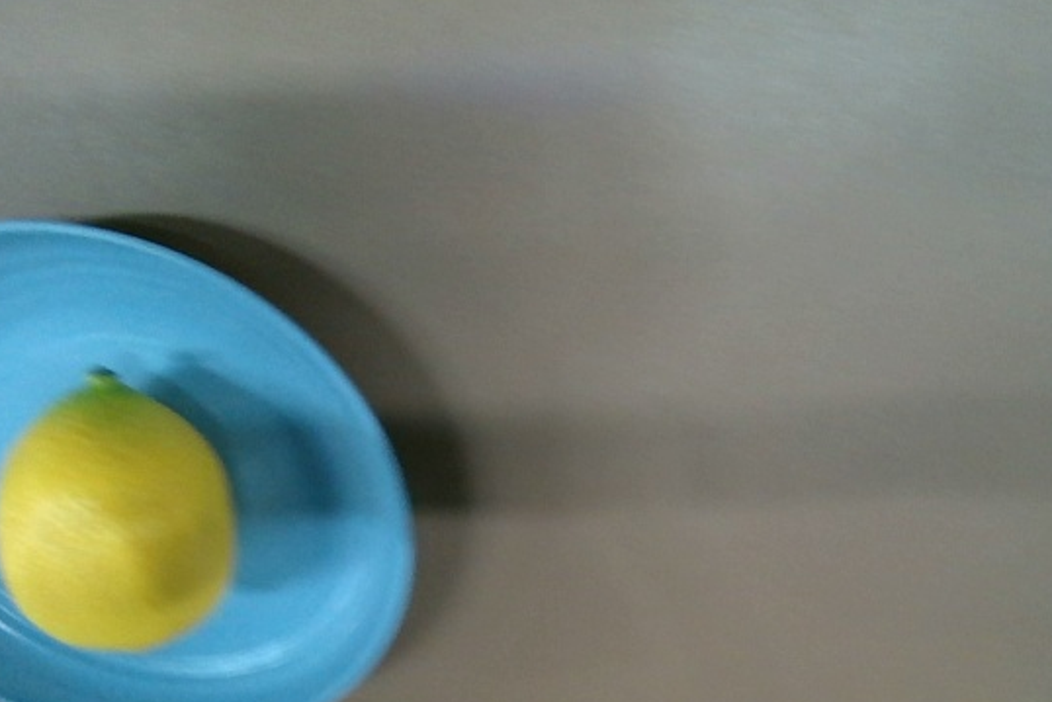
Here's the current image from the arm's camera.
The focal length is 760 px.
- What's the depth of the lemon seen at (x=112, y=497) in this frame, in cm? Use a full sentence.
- Seen from the camera, the lemon seen at (x=112, y=497) lies at a depth of 21.5 cm.
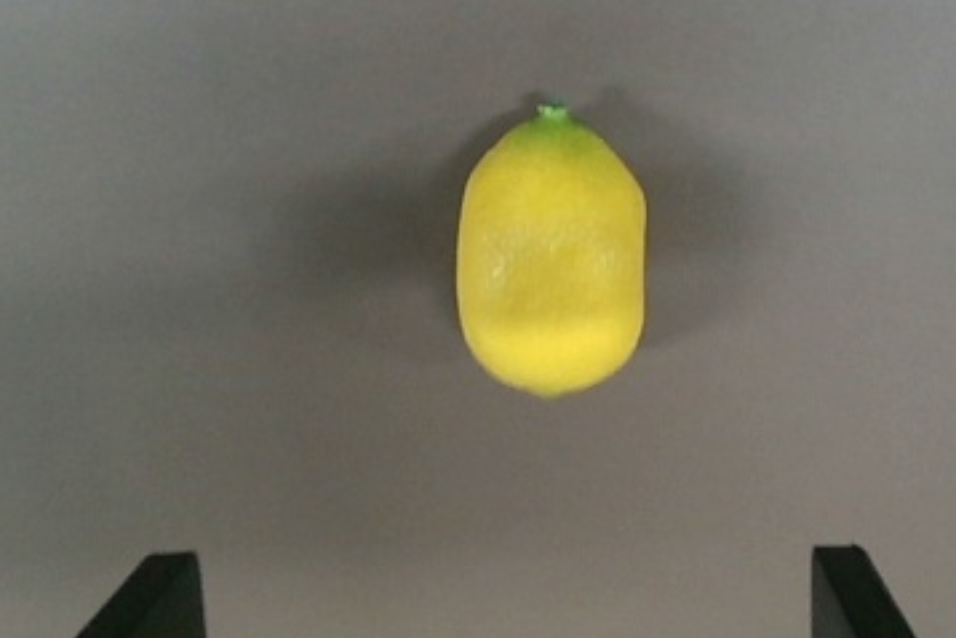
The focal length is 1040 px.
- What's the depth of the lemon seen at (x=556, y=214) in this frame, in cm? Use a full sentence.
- Seen from the camera, the lemon seen at (x=556, y=214) lies at a depth of 29.8 cm.
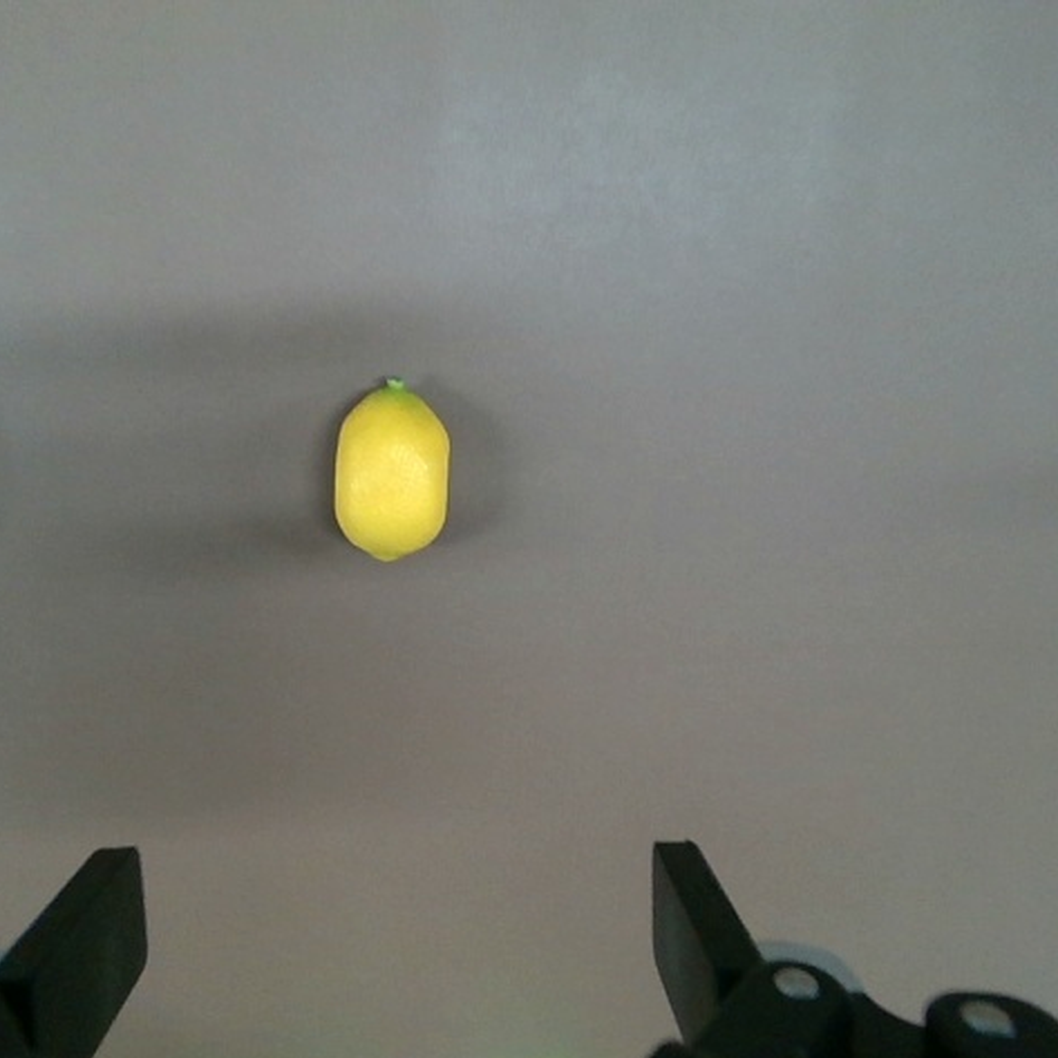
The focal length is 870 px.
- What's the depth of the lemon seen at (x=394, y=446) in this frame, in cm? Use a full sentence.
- Seen from the camera, the lemon seen at (x=394, y=446) lies at a depth of 41.9 cm.
